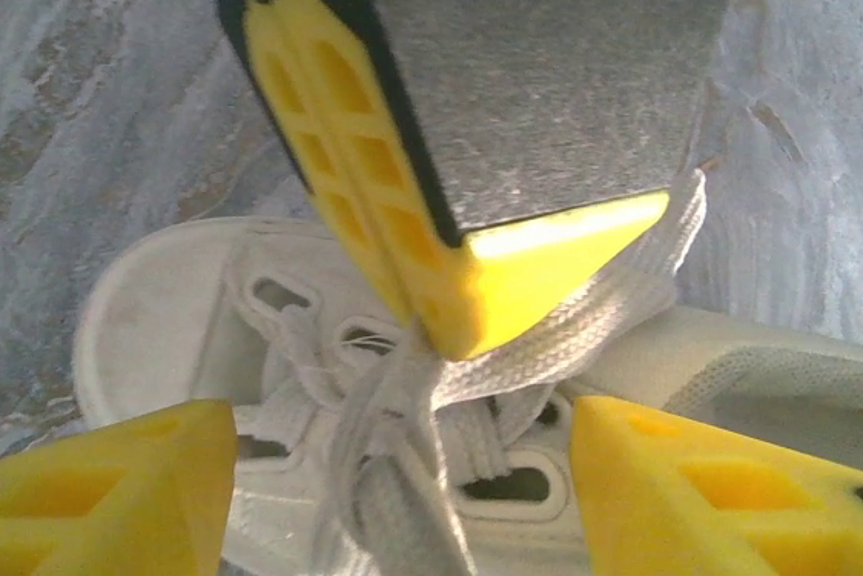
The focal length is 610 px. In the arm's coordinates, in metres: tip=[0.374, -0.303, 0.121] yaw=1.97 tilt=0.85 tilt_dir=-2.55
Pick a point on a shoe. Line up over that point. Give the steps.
Shoe: pixel (252, 314)
Spot straight below the gripper: (402, 435)
Offset right in the picture ~ -0.049 m
Offset up in the picture ~ 0.030 m
Picture right, in the arm's axes = (cos(yaw), sin(yaw)) = (cos(1.97), sin(1.97)) = (-0.389, 0.921)
Picture up, in the arm's axes = (-sin(yaw), cos(yaw)) = (-0.921, -0.389)
Move = offset right * picture right + offset up * picture up = -0.049 * (-0.389, 0.921) + 0.030 * (-0.921, -0.389) = (-0.009, -0.057) m
Goal = tip + move = (0.374, -0.303) + (-0.009, -0.057) = (0.365, -0.360) m
Length of the move = sqrt((-0.009)**2 + (-0.057)**2) = 0.058 m
Lined up already (within 0.02 m)? 0.058 >= 0.02, so no
